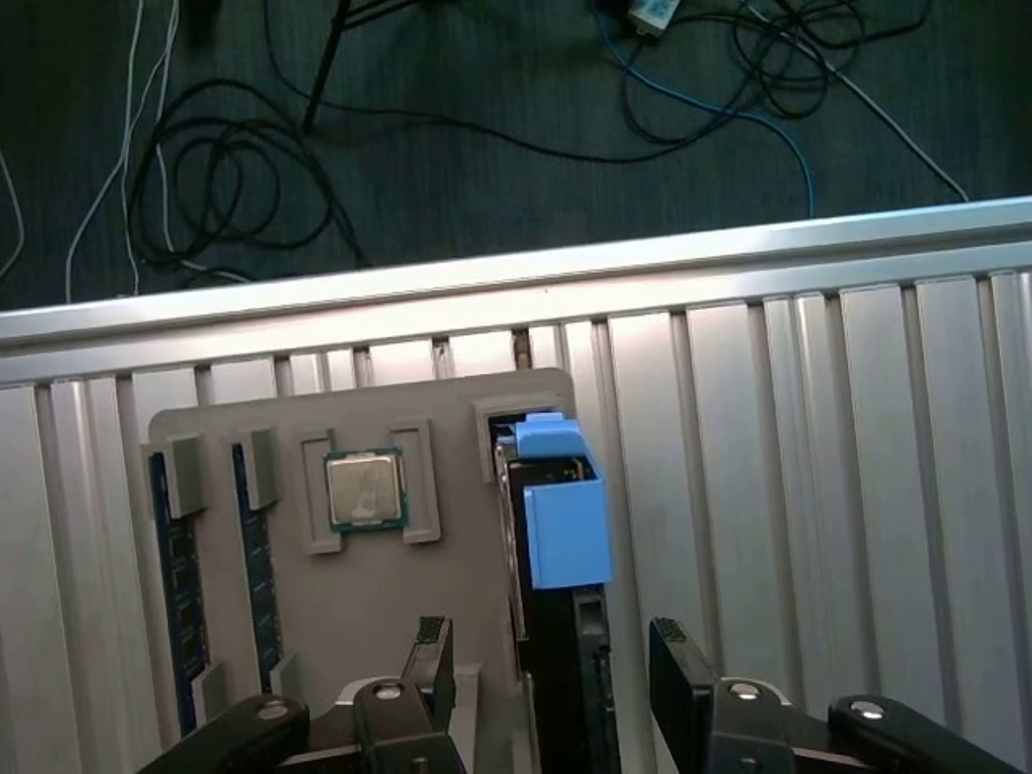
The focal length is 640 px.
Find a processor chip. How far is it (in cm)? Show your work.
Pixel: (366, 487)
Edge pixels: (362, 451), (369, 528)
Size in pixels = sqrt((369 - 362)^2 + (528 - 451)^2) = 77 px
Real size: about 3.7 cm
Distance = focal length * real size / size in pixels = 640 * 3.7 / 77 = 30.8 cm
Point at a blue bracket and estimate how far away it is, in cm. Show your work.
Pixel: (568, 515)
Edge pixels: (524, 503), (606, 494)
Size in pixels = sqrt((606 - 524)^2 + (503 - 494)^2) = 82 px
Real size: about 2.1 cm
Distance = focal length * real size / size in pixels = 640 * 2.1 / 82 = 16.4 cm
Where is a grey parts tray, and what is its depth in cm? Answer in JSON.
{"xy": [352, 597], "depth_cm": 31.2}
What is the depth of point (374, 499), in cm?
30.0
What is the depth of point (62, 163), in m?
1.16
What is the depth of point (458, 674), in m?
0.31
